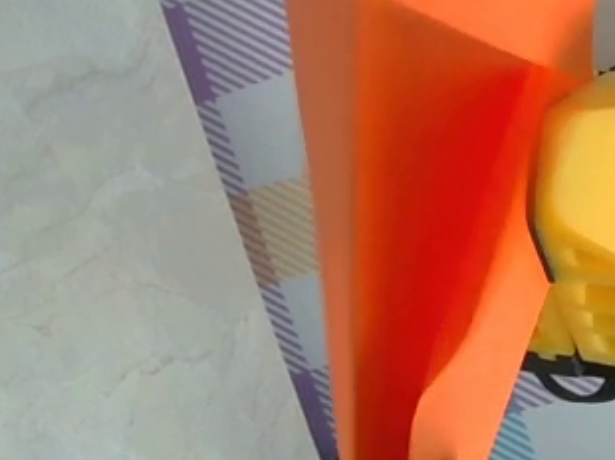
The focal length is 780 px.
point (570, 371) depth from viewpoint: 15.0 cm
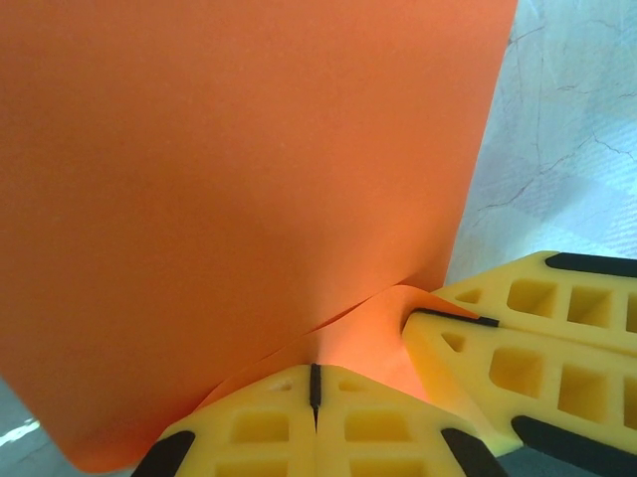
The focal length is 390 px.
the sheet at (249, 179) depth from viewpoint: 5.9 cm
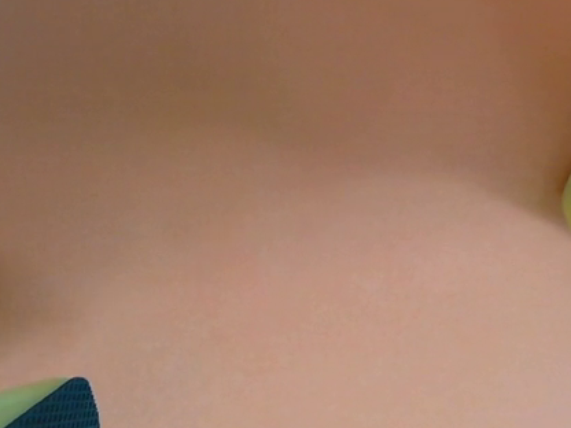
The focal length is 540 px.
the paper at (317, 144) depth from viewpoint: 12.5 cm
